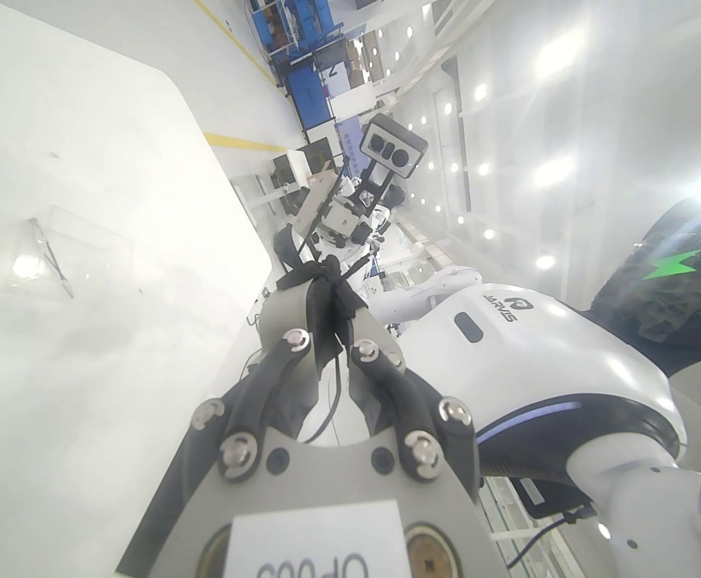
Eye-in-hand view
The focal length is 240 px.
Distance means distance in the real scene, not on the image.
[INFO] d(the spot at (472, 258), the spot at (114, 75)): 5.97 m
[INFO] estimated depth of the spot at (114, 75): 0.47 m
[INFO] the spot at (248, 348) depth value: 1.73 m
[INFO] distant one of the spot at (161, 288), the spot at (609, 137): the spot at (609, 137)
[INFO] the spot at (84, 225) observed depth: 0.35 m
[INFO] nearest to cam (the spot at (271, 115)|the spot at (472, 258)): the spot at (271, 115)
